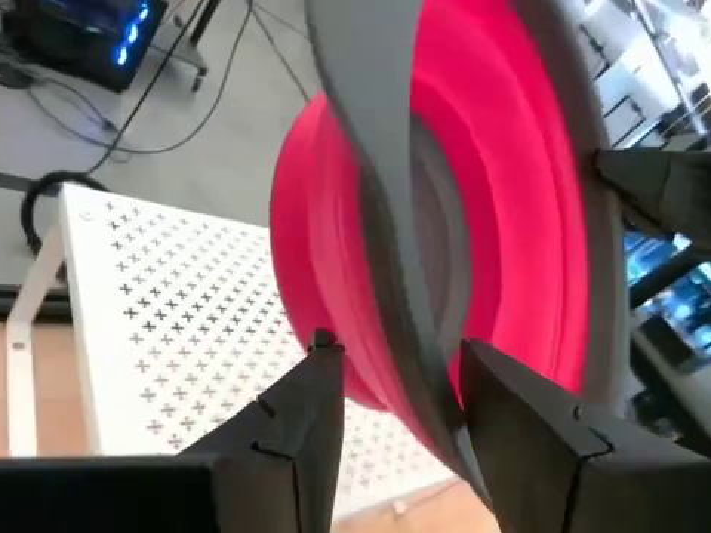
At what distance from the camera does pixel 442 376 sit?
9.9 centimetres

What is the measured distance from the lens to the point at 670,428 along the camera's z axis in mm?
918

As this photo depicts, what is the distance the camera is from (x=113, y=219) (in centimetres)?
28.4

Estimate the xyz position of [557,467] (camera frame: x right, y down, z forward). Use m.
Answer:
(0.027, 0.027, 0.064)

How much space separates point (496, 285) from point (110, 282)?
7.88 inches

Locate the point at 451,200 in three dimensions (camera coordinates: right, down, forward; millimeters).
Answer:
(44, -31, 224)

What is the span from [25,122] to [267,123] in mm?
1579

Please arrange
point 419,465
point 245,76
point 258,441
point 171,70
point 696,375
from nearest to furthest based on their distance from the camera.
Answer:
point 258,441
point 419,465
point 696,375
point 171,70
point 245,76

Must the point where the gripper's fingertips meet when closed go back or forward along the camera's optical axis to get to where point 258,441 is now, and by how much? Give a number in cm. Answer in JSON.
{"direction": "back", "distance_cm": 4.8}

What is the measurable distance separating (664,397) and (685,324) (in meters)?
0.16

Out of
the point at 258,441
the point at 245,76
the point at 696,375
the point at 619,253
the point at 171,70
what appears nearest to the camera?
the point at 258,441

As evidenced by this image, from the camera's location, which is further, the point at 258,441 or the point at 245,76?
the point at 245,76

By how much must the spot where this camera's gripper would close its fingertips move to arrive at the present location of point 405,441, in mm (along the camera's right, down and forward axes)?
(23, 96, 207)

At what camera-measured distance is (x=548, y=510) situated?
0.218 feet

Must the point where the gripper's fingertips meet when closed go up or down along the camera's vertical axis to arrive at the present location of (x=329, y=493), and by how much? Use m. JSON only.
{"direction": "down", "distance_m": 0.021}

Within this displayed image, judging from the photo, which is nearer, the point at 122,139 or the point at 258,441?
the point at 258,441

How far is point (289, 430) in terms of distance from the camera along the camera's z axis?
0.07m

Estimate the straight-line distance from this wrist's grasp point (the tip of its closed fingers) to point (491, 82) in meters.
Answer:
0.15

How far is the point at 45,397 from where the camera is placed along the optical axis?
1.059 ft

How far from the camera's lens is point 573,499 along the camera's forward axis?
6.0cm

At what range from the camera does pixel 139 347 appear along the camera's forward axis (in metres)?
0.24

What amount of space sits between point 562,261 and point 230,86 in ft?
10.67

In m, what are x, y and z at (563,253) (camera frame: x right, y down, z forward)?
(0.102, -0.006, 0.236)

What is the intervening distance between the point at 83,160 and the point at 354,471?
190.3 centimetres

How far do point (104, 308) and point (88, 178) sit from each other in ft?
5.51

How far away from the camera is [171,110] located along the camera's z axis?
245.5cm

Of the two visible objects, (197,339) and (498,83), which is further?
(197,339)
